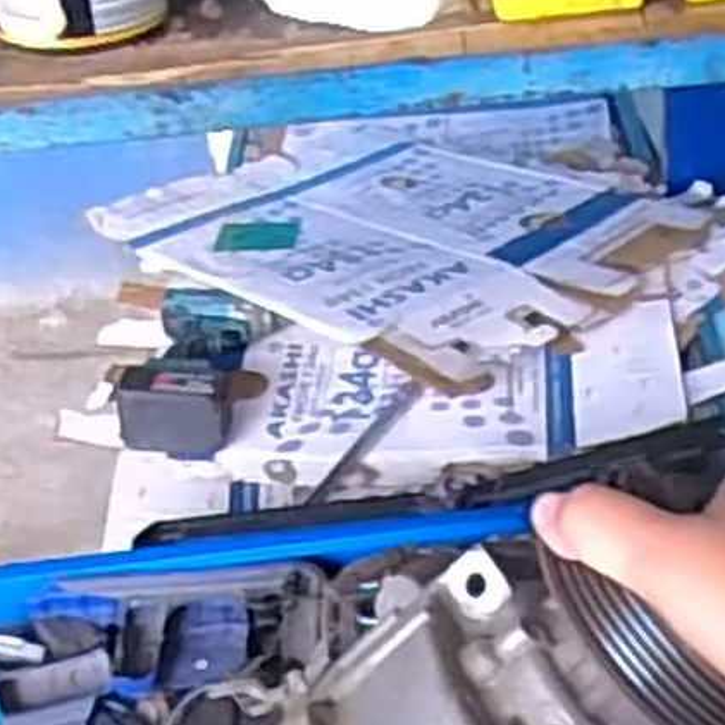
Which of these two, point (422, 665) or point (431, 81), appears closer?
point (422, 665)

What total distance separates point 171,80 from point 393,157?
120.3cm

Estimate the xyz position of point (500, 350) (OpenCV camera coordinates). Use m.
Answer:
(0.145, -0.013, 1.347)

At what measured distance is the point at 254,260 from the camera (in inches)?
59.69

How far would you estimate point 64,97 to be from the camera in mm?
591

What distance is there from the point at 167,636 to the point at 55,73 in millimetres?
269

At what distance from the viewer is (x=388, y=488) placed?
1.288 meters

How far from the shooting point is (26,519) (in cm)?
186.1

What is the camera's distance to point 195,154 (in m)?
2.134

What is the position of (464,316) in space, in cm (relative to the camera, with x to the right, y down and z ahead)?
(10.9, -4.9, 137.2)

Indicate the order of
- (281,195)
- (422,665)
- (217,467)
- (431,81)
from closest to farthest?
(422,665) < (431,81) < (217,467) < (281,195)

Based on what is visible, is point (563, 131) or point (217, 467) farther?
point (563, 131)

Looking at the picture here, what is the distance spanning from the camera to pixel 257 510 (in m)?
1.274

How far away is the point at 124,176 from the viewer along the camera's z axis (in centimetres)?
220.7

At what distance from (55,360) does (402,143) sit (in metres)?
0.747

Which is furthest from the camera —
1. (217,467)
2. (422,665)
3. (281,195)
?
(281,195)

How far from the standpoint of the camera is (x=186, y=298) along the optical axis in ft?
4.782

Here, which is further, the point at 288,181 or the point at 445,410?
the point at 288,181

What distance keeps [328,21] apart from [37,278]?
1766 millimetres

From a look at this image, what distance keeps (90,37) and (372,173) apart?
112.3cm

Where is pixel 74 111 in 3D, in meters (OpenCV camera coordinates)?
(-0.128, -0.112, 0.591)

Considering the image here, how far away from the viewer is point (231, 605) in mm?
635

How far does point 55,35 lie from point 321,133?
1.329m
